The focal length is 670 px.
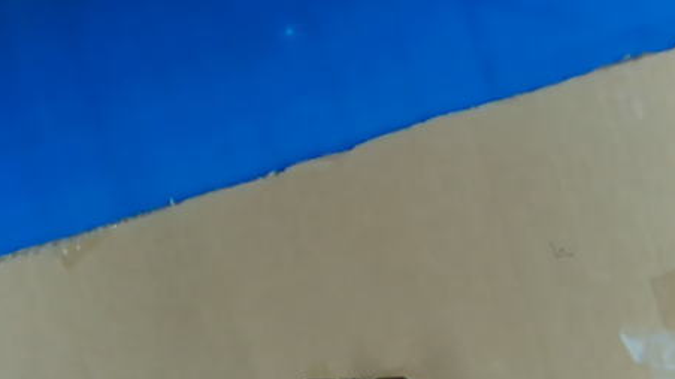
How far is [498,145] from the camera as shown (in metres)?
0.341

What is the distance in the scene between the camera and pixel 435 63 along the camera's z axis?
34.5 centimetres

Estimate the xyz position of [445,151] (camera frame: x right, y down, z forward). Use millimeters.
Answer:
(55, -19, 342)

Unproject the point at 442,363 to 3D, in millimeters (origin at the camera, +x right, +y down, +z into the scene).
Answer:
(54, 89, 339)

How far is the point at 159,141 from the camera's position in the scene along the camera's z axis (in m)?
0.350

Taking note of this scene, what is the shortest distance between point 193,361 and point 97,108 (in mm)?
138

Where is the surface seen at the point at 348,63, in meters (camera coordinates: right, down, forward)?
(0.006, -0.064, 0.347)

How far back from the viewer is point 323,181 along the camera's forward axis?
0.344m

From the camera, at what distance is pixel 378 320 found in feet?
1.118

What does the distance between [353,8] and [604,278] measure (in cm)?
18.7

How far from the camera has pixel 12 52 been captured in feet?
1.159

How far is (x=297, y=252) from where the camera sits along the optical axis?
1.127ft

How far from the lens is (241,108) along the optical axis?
0.348 meters

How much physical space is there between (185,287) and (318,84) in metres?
0.124

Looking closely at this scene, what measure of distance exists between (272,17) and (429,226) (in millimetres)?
133

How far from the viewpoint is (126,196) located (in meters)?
0.350

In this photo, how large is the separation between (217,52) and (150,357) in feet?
0.522

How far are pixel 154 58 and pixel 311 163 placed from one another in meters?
0.096
